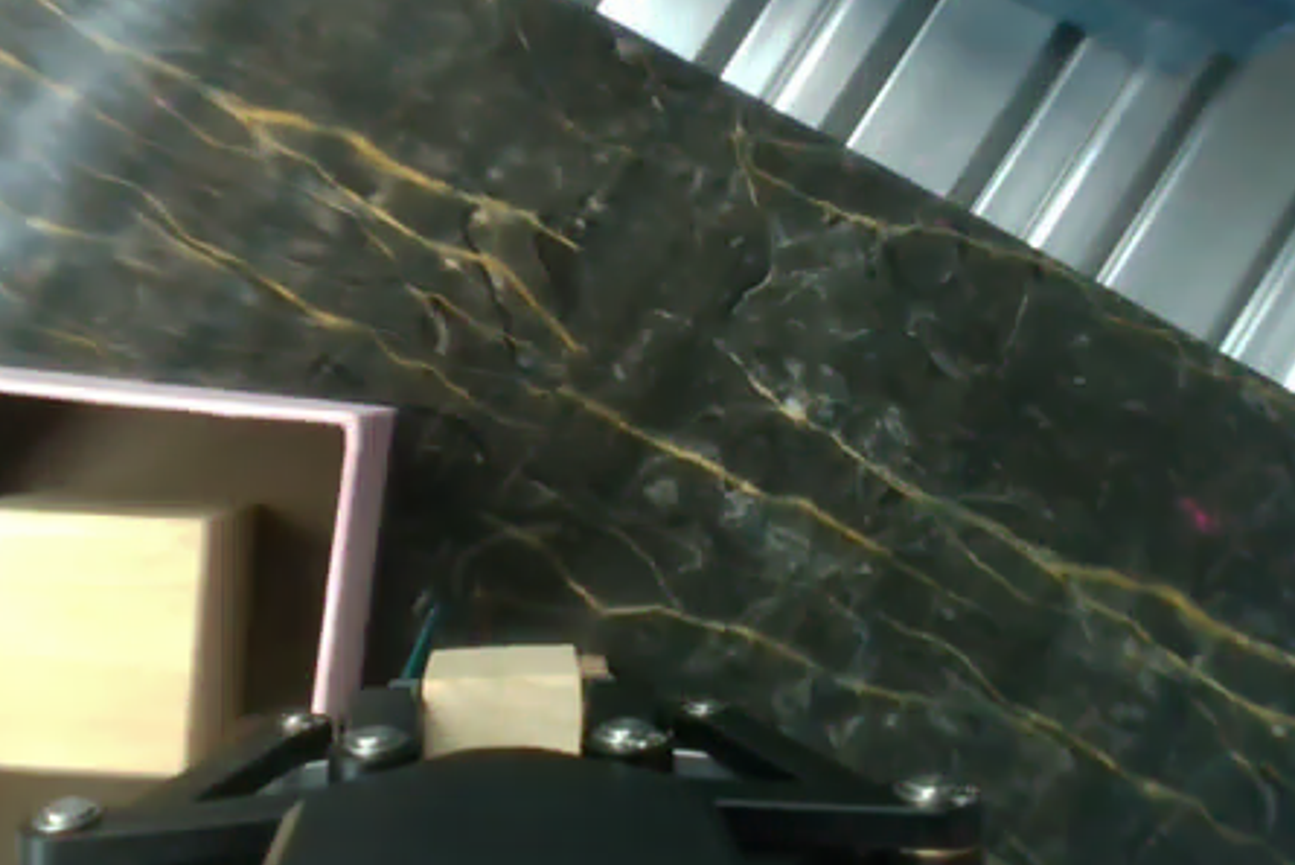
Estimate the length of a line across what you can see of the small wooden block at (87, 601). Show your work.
Real size ≈ 6.0 cm
Endpoints: (77, 770), (94, 508)
Apparent size = √((94 − 77)² + (770 − 508)²) = 263 px
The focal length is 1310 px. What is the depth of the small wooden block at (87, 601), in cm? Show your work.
Depth = focal length × real size ÷ apparent size = 1310 × 6.0 ÷ 263 = 29.9 cm
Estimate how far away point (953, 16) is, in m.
0.369
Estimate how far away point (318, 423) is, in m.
0.364
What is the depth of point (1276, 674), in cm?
35.8
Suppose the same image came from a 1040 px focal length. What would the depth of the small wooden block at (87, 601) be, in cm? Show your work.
Depth = focal length × real size ÷ apparent size = 1040 × 6.0 ÷ 263 = 23.7 cm
